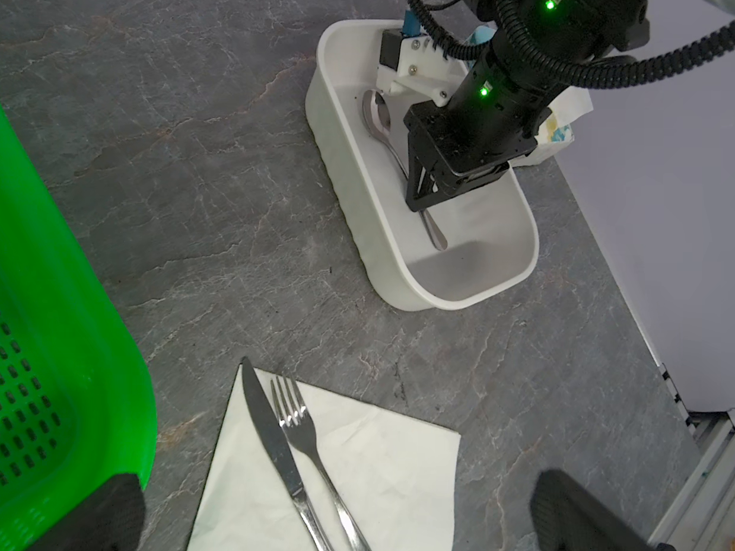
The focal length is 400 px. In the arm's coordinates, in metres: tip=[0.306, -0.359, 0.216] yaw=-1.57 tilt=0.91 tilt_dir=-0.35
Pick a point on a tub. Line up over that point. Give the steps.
Tub: at (368, 253)
Going straight down, the gripper lands at: (202, 460)
Gap right in the image ≈ 0.115 m
Gap up in the image ≈ 0.148 m
Image right, in the arm's axes = (cos(yaw), sin(yaw)) = (cos(-1.57), sin(-1.57)) = (0.001, -1.000)
Image up, in the arm's axes = (-sin(yaw), cos(yaw)) = (1.000, 0.001)
Move = gap right × image right + gap up × image up = 0.115 × (0.001, -1.000) + 0.148 × (1.000, 0.001) = (0.148, -0.115) m
Goal = tip + move = (0.306, -0.359) + (0.148, -0.115) = (0.454, -0.474) m
Length of the move = √(0.148² + (-0.115)²) = 0.187 m
Lined up before the move (within 0.02 m)? 0.187 ≥ 0.02, so no
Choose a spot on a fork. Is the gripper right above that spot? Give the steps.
Fork: at (305, 443)
Going straight down, the gripper lands at: (202, 460)
Gap right in the image ≈ 0.072 m
Gap up in the image ≈ 0.010 m
Image right, in the arm's axes = (cos(yaw), sin(yaw)) = (cos(-1.57), sin(-1.57)) = (0.001, -1.000)
Image up, in the arm's axes = (-sin(yaw), cos(yaw)) = (1.000, 0.001)
Move = gap right × image right + gap up × image up = 0.072 × (0.001, -1.000) + 0.010 × (1.000, 0.001) = (0.010, -0.072) m
Goal = tip + move = (0.306, -0.359) + (0.010, -0.072) = (0.316, -0.431) m
Length of the move = √(0.010² + (-0.072)²) = 0.073 m
Lined up (within 0.02 m)? 0.073 ≥ 0.02, so no
